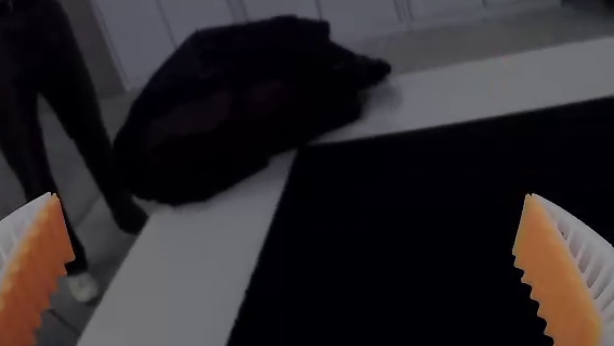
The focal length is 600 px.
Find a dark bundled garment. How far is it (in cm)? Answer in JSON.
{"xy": [235, 103], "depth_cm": 81.9}
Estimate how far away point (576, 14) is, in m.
3.11
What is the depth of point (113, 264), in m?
2.12
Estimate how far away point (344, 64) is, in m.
0.94
